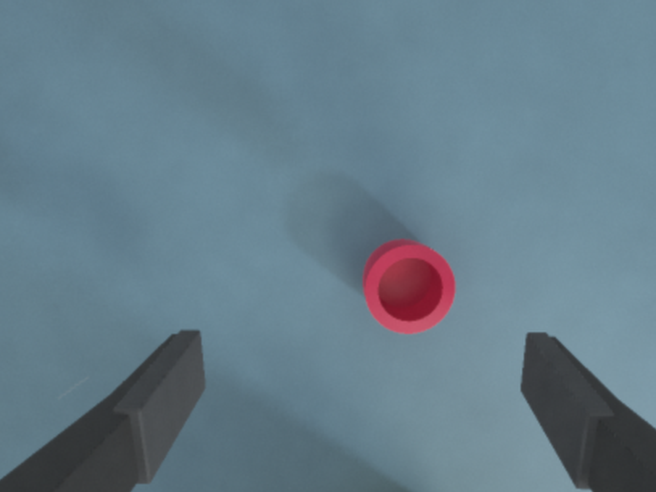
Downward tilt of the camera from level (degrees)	79
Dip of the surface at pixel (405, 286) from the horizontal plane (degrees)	0
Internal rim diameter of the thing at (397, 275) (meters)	0.023
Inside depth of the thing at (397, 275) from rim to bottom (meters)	0.014
